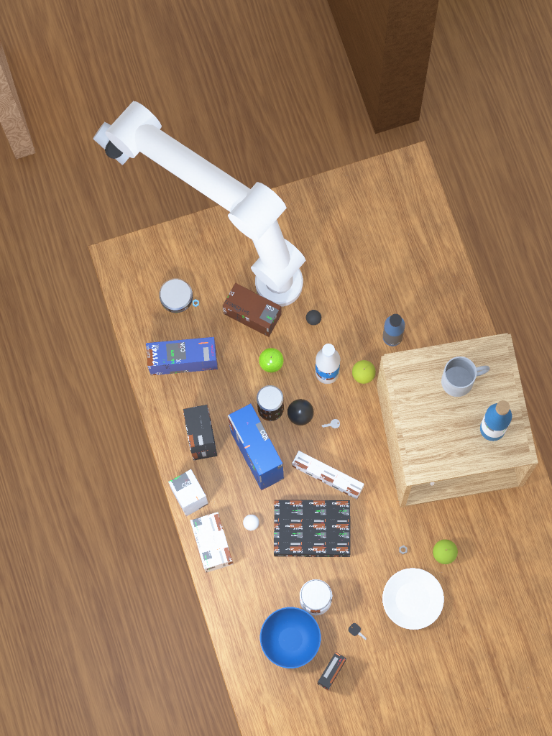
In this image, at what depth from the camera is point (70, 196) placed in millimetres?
5646

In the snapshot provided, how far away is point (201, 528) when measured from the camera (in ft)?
14.672

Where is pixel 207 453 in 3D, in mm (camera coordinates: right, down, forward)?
(-170, 213, 4541)

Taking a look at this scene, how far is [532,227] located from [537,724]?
5.761 ft

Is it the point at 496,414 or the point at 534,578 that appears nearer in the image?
the point at 496,414

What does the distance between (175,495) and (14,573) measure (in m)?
1.027

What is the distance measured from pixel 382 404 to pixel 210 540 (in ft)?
1.788

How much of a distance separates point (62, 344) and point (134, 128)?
1297 mm

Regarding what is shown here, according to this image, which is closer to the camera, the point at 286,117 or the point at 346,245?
the point at 346,245

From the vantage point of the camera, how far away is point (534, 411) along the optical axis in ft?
17.919

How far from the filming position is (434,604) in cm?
448.3

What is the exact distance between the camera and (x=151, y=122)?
4.391 meters

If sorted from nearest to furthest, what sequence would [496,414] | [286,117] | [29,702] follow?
[496,414]
[29,702]
[286,117]

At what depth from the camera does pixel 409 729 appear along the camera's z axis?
4423 millimetres

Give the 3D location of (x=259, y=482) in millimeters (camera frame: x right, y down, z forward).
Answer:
(-42, 282, 4500)

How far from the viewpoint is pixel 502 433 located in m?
4.208

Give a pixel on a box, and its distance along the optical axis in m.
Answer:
(200, 432), 4.428 m

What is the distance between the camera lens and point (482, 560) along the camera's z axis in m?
4.518
